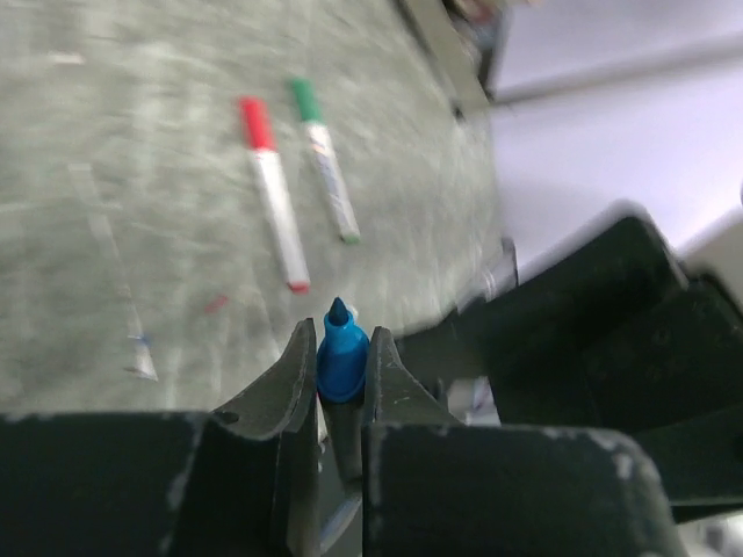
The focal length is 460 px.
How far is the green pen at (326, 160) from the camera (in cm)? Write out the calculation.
Physical size ≈ 12.4 cm
Endpoints: (299, 78), (354, 243)
Apparent size = sqrt((354 - 299)^2 + (243 - 78)^2) = 174 px
Distance = focal length * physical size / apparent size = 460 * 12.4 / 174 = 32.8 cm
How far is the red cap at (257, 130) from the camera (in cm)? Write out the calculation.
Physical size ≈ 3.0 cm
Endpoints: (251, 98), (261, 149)
Apparent size = sqrt((261 - 251)^2 + (149 - 98)^2) = 52 px
Distance = focal length * physical size / apparent size = 460 * 3.0 / 52 = 26.5 cm
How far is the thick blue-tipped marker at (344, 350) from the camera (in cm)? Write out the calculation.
Physical size ≈ 1.2 cm
Endpoints: (320, 348), (367, 353)
Apparent size = sqrt((367 - 320)^2 + (353 - 348)^2) = 47 px
Distance = focal length * physical size / apparent size = 460 * 1.2 / 47 = 11.7 cm
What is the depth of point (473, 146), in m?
0.604
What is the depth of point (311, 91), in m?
0.307
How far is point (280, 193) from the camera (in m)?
0.285
